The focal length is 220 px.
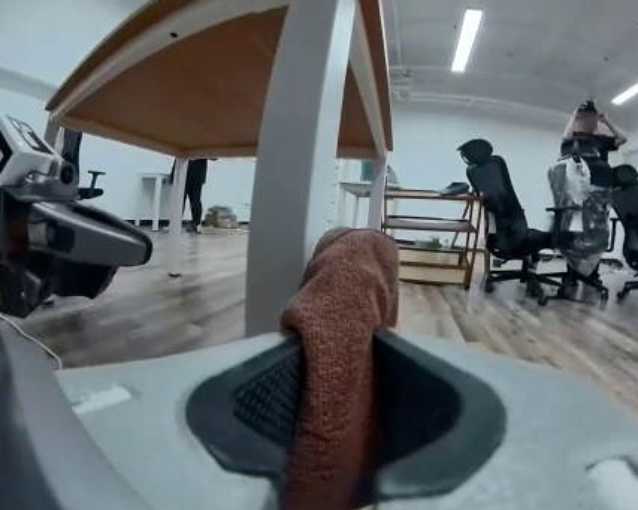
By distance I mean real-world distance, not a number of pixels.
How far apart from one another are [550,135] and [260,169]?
5.486 metres

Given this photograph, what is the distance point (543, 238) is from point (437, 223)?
2.439 ft

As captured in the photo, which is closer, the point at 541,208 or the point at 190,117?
the point at 190,117

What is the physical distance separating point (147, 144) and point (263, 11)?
1.053 metres

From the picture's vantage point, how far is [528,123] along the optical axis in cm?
273.1

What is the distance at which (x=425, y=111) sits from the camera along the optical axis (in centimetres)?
343.7

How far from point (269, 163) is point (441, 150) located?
4.361 meters

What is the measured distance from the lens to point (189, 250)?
1931mm

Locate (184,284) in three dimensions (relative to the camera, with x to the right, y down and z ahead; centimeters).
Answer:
(-71.3, 17.4, 114.6)

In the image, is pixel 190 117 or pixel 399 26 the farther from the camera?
pixel 399 26

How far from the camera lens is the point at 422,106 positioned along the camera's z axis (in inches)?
135.55

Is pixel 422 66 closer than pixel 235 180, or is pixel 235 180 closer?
pixel 422 66

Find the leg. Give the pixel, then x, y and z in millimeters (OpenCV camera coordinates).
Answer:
[304,127], at (-13, -92, 148)

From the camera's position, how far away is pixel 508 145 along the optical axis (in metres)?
2.956

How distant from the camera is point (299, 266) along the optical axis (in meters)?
0.167

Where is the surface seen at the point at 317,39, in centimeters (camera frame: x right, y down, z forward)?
(-0.7, -17.2, 13.3)

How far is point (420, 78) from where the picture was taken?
120.34 inches

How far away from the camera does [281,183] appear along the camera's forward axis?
161mm

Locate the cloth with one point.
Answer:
(335,353)

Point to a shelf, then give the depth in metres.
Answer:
(431, 226), 1.379 metres
